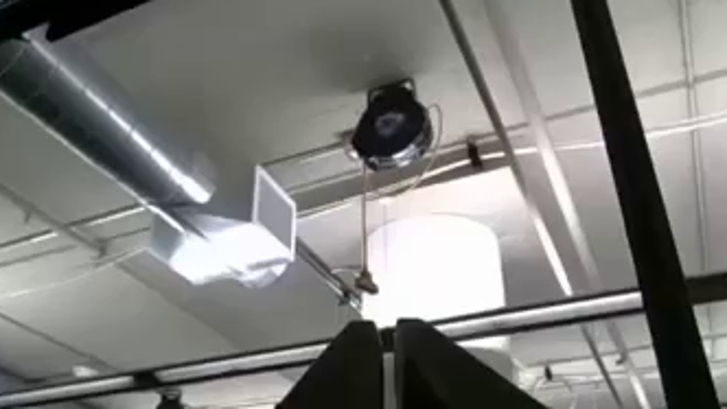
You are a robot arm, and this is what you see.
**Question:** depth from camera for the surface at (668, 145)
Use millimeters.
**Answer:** The surface at (668, 145) sits 2753 mm from the camera.

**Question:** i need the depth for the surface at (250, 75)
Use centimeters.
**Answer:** The depth of the surface at (250, 75) is 254.8 cm.

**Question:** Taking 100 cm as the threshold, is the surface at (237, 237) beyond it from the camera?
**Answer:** yes

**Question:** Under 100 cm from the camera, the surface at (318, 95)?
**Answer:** no

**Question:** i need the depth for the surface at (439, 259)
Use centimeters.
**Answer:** From the lens, the surface at (439, 259) is about 324.7 cm away.

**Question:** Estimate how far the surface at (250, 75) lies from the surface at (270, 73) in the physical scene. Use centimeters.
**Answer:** In the real scene, the surface at (270, 73) and the surface at (250, 75) are separated by 7.3 cm, point to point.

